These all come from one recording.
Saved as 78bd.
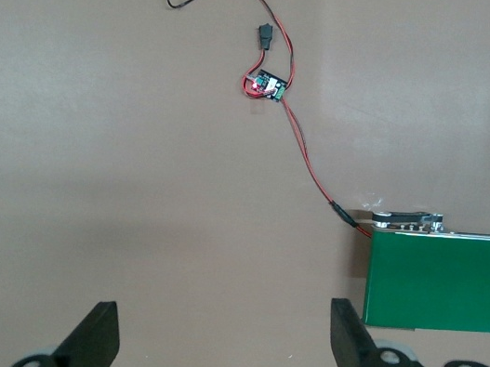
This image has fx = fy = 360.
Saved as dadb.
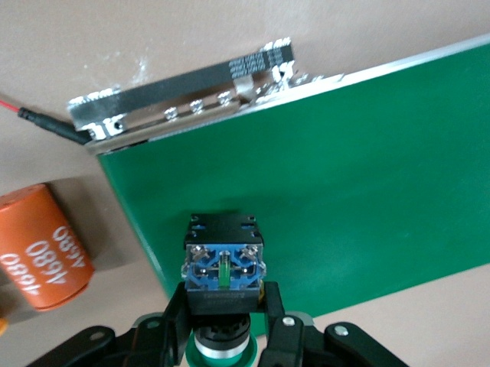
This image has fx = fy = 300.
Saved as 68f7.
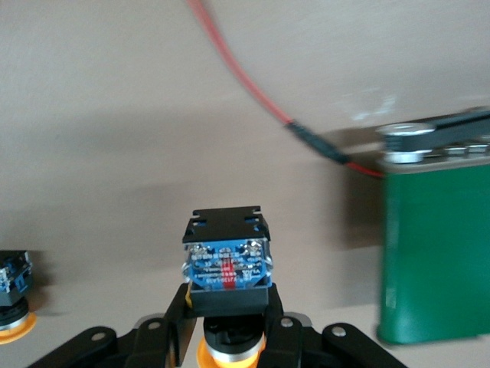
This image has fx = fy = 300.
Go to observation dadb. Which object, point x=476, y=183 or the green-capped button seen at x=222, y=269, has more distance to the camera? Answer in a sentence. Point x=476, y=183 is the more distant one.
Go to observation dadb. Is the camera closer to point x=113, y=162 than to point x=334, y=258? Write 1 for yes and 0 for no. 1
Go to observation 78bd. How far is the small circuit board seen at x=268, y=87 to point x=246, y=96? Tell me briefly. approx 3.9 centimeters
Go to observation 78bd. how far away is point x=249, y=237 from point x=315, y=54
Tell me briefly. Just about 32.1 centimeters.
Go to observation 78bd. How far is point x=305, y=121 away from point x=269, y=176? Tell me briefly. Close to 10.8 centimeters.
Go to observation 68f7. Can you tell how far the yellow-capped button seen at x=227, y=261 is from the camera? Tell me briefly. Depth: 12.0 centimeters.
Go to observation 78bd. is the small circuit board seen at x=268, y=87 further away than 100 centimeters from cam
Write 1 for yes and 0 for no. 0
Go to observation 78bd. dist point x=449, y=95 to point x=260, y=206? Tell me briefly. Roughly 36.3 centimeters.
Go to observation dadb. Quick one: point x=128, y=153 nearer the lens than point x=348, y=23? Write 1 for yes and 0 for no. 1
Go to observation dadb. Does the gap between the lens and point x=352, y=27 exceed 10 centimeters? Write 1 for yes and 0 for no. 1
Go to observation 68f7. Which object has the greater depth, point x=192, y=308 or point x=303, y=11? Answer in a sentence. It's point x=303, y=11.
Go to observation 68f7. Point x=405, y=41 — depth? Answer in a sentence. The camera is 22.2 centimeters from point x=405, y=41.
